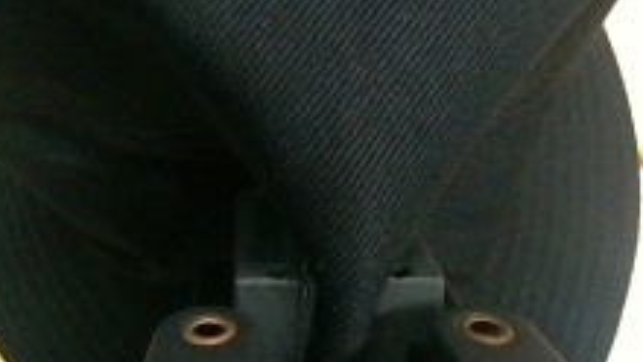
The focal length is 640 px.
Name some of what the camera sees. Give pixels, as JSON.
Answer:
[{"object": "hat", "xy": [276, 80]}]

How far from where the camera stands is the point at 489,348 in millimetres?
75

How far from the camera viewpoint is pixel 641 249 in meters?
0.30

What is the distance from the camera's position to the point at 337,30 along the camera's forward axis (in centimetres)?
7.3

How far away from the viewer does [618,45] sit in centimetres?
31.9

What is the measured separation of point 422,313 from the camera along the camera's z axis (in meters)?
0.09

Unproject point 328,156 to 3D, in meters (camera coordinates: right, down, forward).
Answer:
(0.001, -0.003, 0.075)

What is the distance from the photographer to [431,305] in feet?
0.28

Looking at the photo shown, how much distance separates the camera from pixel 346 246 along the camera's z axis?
7.7cm

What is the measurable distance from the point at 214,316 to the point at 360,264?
19 mm

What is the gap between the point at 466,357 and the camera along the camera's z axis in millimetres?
73

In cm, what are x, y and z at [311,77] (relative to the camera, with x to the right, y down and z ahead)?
(-0.1, -1.2, 7.3)
